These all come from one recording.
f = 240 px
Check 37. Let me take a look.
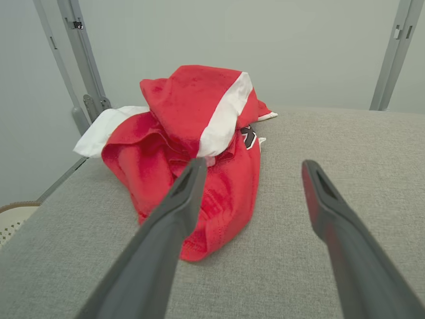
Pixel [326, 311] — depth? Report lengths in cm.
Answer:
17.3 cm.
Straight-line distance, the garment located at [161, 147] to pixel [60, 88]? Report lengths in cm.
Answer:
64.5 cm.
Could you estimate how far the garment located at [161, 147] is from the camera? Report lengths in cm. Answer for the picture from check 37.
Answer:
29.5 cm.
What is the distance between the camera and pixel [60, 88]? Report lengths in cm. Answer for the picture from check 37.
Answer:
76.0 cm.
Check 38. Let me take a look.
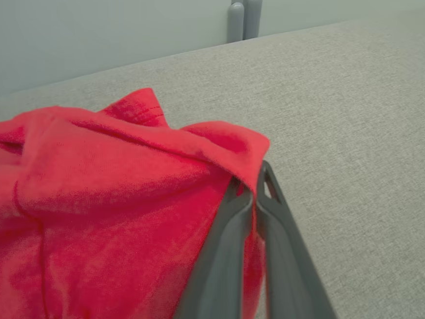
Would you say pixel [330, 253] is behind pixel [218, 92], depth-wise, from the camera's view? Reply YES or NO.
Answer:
NO.
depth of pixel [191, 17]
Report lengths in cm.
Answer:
52.1 cm.
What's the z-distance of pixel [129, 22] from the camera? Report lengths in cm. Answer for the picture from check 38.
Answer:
49.0 cm.
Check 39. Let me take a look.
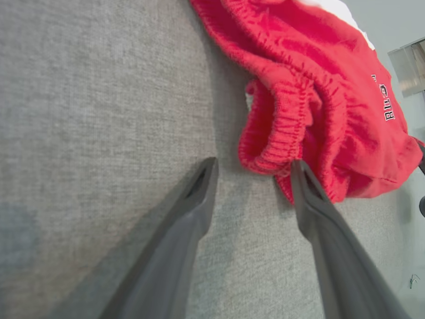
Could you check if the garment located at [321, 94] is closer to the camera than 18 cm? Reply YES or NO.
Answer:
YES.
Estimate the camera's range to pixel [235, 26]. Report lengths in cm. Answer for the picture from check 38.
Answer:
54.5 cm.
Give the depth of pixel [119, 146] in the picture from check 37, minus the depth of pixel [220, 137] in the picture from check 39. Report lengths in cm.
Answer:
17.9 cm.
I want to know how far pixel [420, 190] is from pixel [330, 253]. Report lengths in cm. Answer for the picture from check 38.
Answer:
11.2 cm.
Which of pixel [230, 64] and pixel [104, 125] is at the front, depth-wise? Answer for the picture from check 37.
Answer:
Pixel [104, 125].
